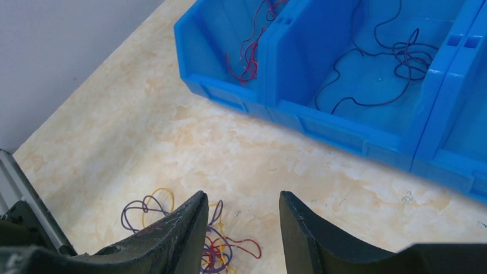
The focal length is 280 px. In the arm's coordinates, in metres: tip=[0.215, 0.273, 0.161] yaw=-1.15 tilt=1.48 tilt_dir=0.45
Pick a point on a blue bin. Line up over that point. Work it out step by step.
Blue bin: at (466, 116)
Where the gripper would land: (301, 263)
Offset right in the image: about 0.182 m
Offset up in the image: about 0.122 m
Image right, in the arm's axes = (cos(yaw), sin(yaw)) = (cos(-1.15), sin(-1.15)) = (0.408, -0.913)
Image up, in the arm's axes = (-sin(yaw), cos(yaw)) = (0.913, 0.408)
Move = offset right * image right + offset up * image up = 0.182 * (0.408, -0.913) + 0.122 * (0.913, 0.408) = (0.186, -0.116) m
Goal = tip + move = (0.215, 0.273) + (0.186, -0.116) = (0.401, 0.157) m
Distance to move = sqrt(0.186^2 + (-0.116)^2) = 0.219 m
Lined up before moving (within 0.02 m)? 0.219 >= 0.02, so no
